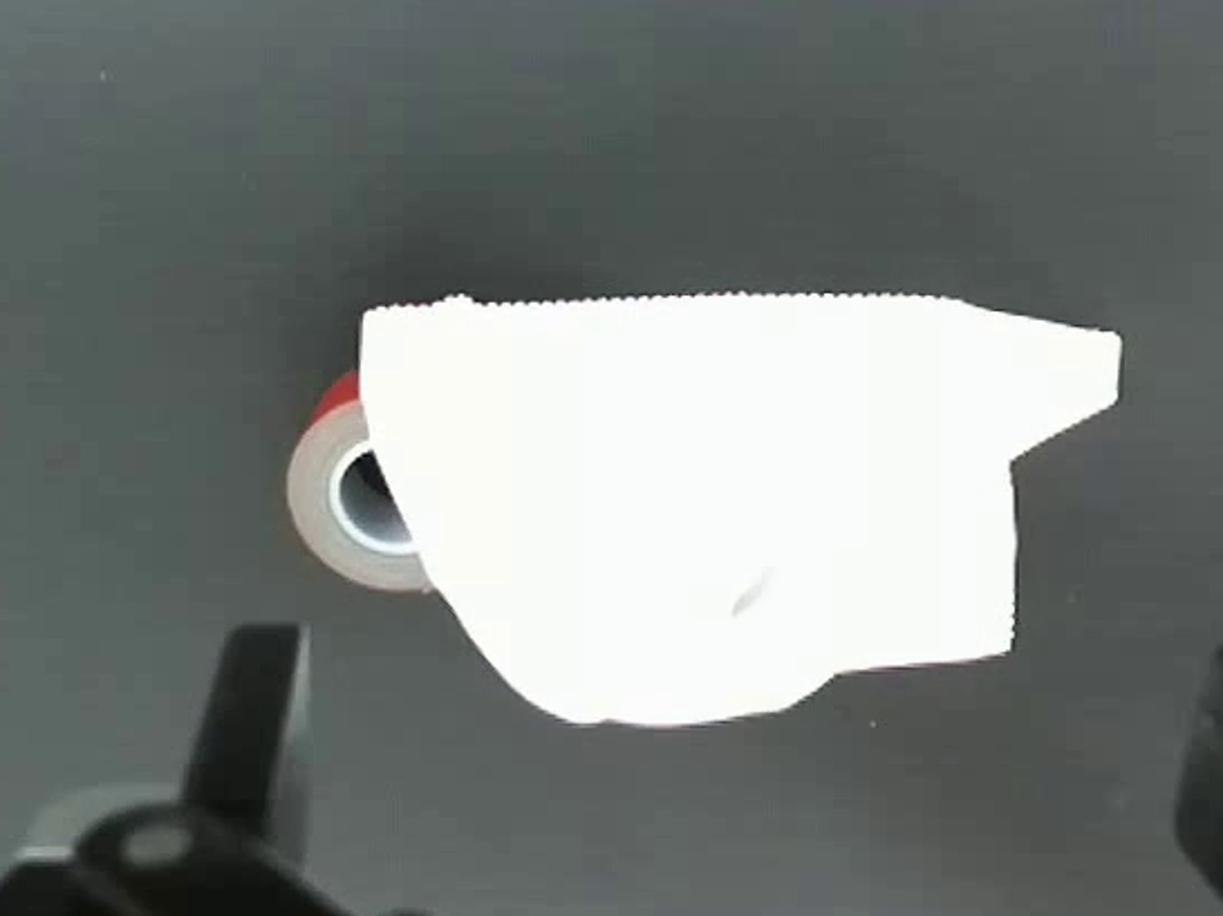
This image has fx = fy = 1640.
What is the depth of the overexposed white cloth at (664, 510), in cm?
39.9
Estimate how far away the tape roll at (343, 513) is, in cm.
41.7
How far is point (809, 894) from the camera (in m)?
0.462
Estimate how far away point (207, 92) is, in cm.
37.9
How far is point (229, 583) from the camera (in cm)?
43.7
